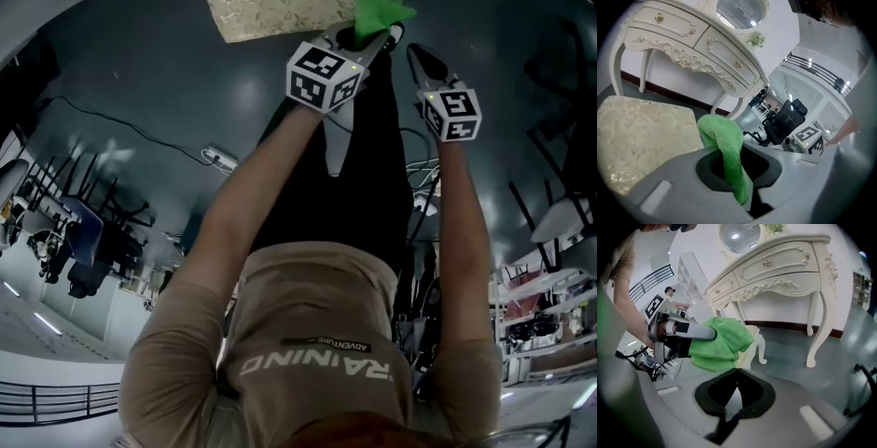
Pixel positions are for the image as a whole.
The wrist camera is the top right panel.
For the cloth located at x=724, y=140 and the point at x=737, y=77, which is farther from the camera?
[A] the cloth located at x=724, y=140 [B] the point at x=737, y=77
B
So how far is the point at x=758, y=82 from the cloth located at x=724, y=140?
[A] 471 mm [B] 812 mm [C] 273 mm
A
Is the point at x=692, y=121 nearer than 100 mm to the camera or not?
[A] No [B] Yes
A
So which is further, the point at x=786, y=60 or the point at x=758, y=82?
[A] the point at x=758, y=82 [B] the point at x=786, y=60
B
How far off is the point at x=716, y=148 from whoever took this picture?
[A] 78 mm [B] 142 mm
A
What's the depth to the point at x=689, y=151?
[A] 30 mm [B] 62 mm [C] 15 mm [D] 128 mm
D
Between the point at x=729, y=68 and the point at x=689, y=151, how far is it?
[A] 367 mm [B] 183 mm [C] 92 mm
A
